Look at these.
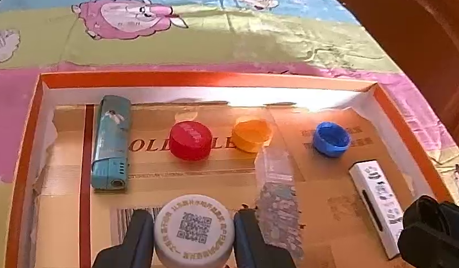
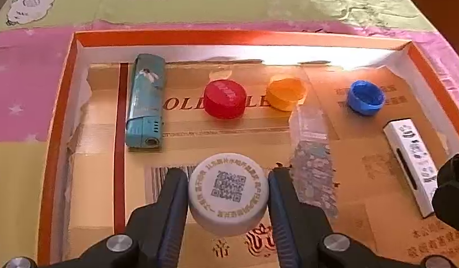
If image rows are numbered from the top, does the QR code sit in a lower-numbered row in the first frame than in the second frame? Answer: no
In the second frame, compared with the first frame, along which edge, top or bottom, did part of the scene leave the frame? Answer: top
